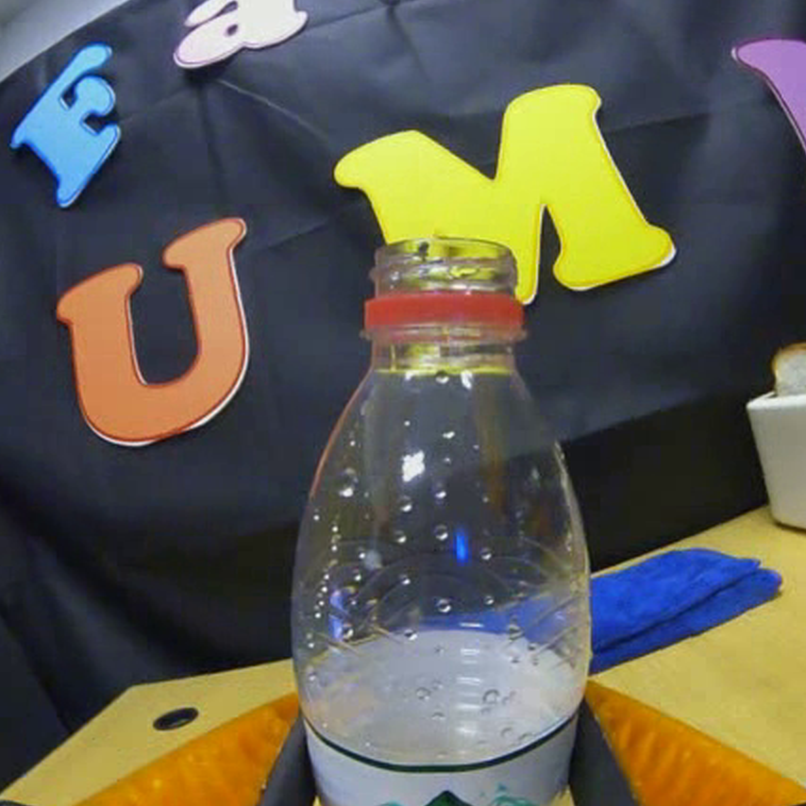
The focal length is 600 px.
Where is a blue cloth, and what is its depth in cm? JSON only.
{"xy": [688, 587], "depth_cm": 44.4}
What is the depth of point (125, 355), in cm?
67.2
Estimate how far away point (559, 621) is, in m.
0.100
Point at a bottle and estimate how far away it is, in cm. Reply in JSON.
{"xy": [444, 569], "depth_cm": 9.3}
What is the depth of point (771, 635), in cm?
36.3
